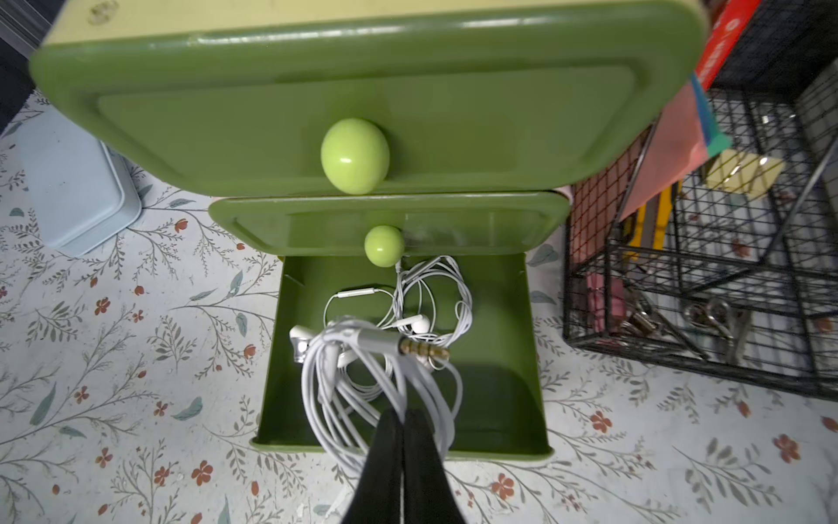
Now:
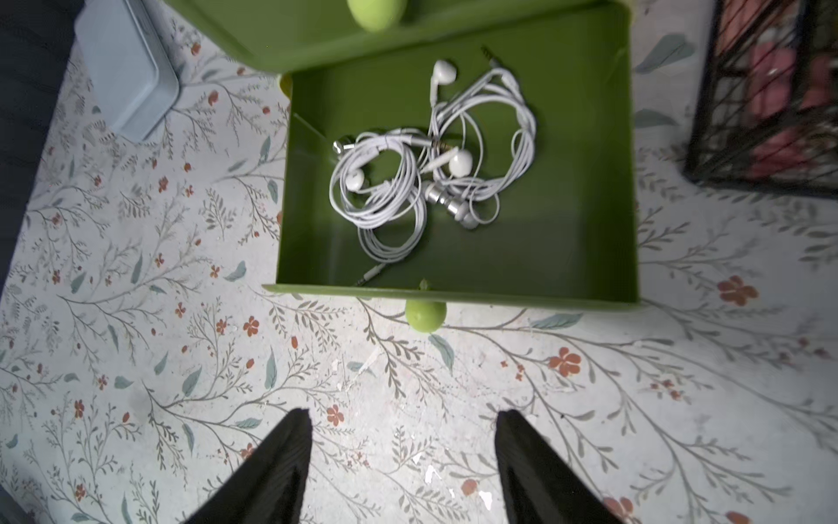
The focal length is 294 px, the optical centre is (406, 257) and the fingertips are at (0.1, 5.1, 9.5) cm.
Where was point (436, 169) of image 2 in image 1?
[401, 326]
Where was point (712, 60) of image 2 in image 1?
[569, 268]
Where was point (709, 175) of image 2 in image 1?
[576, 343]
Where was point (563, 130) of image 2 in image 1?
[490, 304]
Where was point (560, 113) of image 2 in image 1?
[486, 290]
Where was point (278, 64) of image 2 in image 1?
[282, 252]
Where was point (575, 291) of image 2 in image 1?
[508, 441]
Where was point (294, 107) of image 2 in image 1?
[285, 271]
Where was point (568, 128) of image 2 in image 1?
[493, 303]
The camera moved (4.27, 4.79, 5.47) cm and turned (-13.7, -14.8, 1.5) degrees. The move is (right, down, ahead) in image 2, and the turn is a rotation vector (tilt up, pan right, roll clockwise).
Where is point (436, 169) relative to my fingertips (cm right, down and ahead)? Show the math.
In image 1: (401, 326)
Lens distortion: small, but non-square pixels can throw off triangulation
Depth by eye ≈ 20.4 cm
Right of the camera ≈ 2.1 cm
Down from the camera ≈ -5.7 cm
From the fingertips = (right, down, depth) − fingertips = (2.1, -5.7, 20.4) − (0.1, 5.1, 9.5) = (2.0, -10.8, 10.9) cm
Would closing now pinch that exact spot? no
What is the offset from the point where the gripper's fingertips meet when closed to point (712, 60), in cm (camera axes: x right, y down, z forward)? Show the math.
In image 1: (569, 268)
Lens distortion: small, but non-square pixels can throw off triangulation
Depth by eye ≈ 16.3 cm
Right of the camera ≈ 17.1 cm
Down from the camera ≈ -10.1 cm
From the fingertips = (right, down, depth) − fingertips = (17.1, -10.1, 16.3) − (0.1, 5.1, 9.5) = (17.0, -15.2, 6.8) cm
Would closing now pinch that exact spot? no
